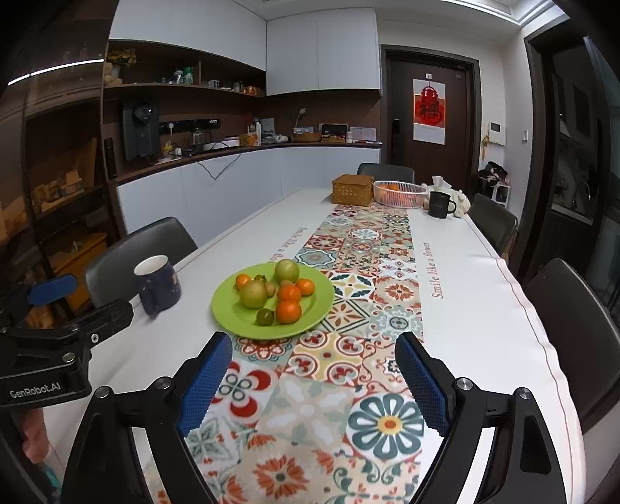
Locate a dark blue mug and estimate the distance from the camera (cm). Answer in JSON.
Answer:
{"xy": [157, 285], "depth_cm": 37.6}

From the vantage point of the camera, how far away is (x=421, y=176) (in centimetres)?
215.2

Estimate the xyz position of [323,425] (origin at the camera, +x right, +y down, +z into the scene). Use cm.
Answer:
(1.1, 18.1, 22.9)

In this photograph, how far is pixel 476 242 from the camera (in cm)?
66.4

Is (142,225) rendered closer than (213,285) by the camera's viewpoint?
No

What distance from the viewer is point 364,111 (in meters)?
1.850

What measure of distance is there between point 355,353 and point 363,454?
0.494 ft

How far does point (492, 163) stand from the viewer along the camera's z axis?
5.209 feet

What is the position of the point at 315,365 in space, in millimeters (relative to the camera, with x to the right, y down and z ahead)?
(3, 135, 309)

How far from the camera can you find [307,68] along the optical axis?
1531 millimetres

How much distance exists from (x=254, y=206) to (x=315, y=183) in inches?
24.62

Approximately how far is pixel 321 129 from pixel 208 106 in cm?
107.5

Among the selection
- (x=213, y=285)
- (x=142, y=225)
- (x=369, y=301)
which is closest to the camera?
(x=369, y=301)

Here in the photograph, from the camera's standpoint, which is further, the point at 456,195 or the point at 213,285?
the point at 456,195

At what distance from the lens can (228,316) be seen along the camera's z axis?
0.374 m

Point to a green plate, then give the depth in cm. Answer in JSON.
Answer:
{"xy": [233, 316], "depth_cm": 38.0}

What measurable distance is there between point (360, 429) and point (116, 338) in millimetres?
443

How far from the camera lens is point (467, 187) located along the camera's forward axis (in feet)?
6.395

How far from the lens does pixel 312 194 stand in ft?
3.793
